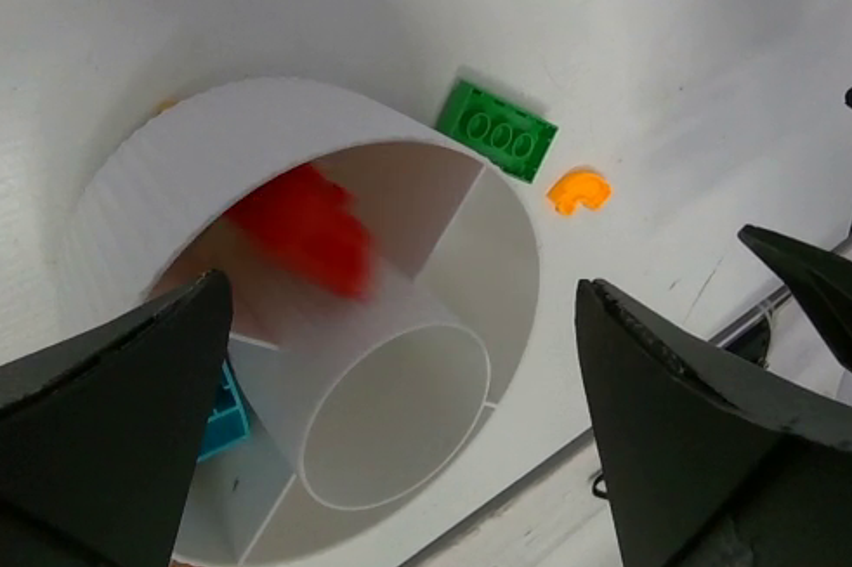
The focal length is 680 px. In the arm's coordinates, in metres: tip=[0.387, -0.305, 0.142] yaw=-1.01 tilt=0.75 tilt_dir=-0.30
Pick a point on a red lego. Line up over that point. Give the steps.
Red lego: at (309, 228)
Going straight down, the gripper lands at: (277, 187)
Error right in the picture ~ 0.002 m
Error up in the picture ~ -0.007 m
Picture right, in the arm's axes = (cos(yaw), sin(yaw)) = (cos(-1.01), sin(-1.01)) = (0.532, -0.847)
Picture up, in the arm's axes = (-sin(yaw), cos(yaw)) = (0.847, 0.532)
Move = error right * picture right + error up * picture up = 0.002 * (0.532, -0.847) + (-0.007) * (0.847, 0.532) = (-0.005, -0.005) m
Target = tip + move = (0.387, -0.305) + (-0.005, -0.005) = (0.382, -0.310) m
Length of the move = sqrt((-0.005)**2 + (-0.005)**2) = 0.007 m
Lined up to begin with (within 0.02 m)? 0.007 < 0.02, so yes
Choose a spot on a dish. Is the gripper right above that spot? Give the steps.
Dish: at (170, 158)
Going straight down, the gripper lands at: (277, 187)
Error right in the picture ~ -0.027 m
Error up in the picture ~ 0.012 m
Picture right, in the arm's axes = (cos(yaw), sin(yaw)) = (cos(-1.01), sin(-1.01)) = (0.532, -0.847)
Picture up, in the arm's axes = (-sin(yaw), cos(yaw)) = (0.847, 0.532)
Move = error right * picture right + error up * picture up = -0.027 * (0.532, -0.847) + 0.012 * (0.847, 0.532) = (-0.004, 0.029) m
Target = tip + move = (0.387, -0.305) + (-0.004, 0.029) = (0.383, -0.276) m
Length of the move = sqrt((-0.004)**2 + 0.029**2) = 0.029 m
Lined up (within 0.02 m)? 0.029 >= 0.02, so no
